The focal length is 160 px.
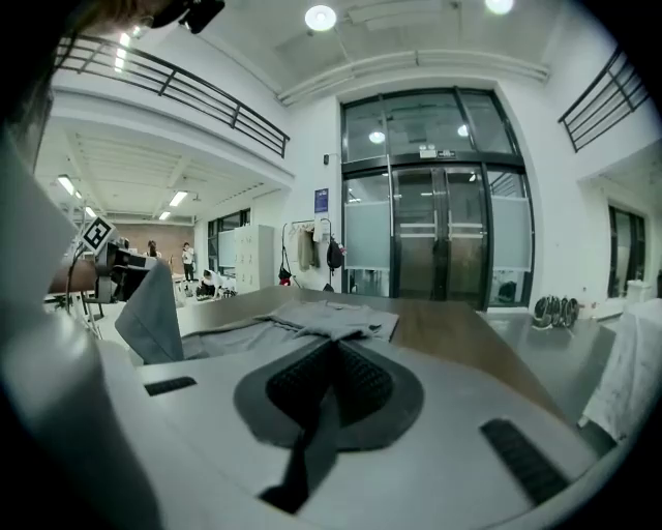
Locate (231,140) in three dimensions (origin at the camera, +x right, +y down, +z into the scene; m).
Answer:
(-1.469, -1.703, 1.678)

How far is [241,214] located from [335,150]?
3470 millimetres

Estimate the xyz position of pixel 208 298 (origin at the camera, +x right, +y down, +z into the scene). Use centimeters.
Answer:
(-330.2, 105.3, 341.1)

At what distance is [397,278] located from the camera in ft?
8.432

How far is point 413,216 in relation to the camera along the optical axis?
239.6 centimetres

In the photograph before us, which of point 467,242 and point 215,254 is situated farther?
point 215,254

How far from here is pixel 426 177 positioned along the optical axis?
7.309ft

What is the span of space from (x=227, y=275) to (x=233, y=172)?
3806mm

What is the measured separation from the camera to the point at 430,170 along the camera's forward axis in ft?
7.149

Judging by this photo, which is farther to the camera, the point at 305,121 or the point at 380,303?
the point at 305,121

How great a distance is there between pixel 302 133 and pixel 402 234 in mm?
3046

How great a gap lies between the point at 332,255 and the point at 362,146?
2316 millimetres

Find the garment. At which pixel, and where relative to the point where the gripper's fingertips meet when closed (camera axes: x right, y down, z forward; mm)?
[310, 320], offset (-73, 165, 420)

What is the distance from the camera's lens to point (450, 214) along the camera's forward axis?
6.963 feet

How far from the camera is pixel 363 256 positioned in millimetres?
2856

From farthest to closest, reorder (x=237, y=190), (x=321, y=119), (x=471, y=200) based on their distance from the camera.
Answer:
(x=237, y=190), (x=321, y=119), (x=471, y=200)

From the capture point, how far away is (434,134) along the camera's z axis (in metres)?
2.111

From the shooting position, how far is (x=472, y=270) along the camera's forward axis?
2015mm
